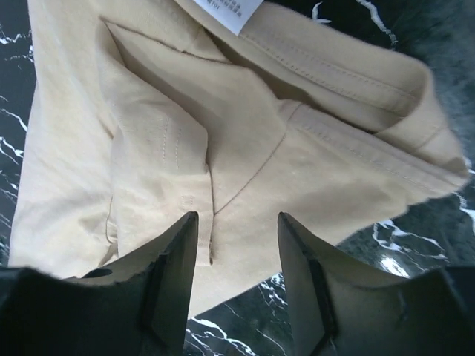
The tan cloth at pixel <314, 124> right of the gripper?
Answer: yes
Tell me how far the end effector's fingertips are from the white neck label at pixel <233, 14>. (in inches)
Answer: 3.7 inches
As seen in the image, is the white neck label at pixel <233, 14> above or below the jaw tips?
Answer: above
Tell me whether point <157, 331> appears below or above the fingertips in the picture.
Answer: below
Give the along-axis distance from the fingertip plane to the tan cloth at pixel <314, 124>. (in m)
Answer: 0.027 meters
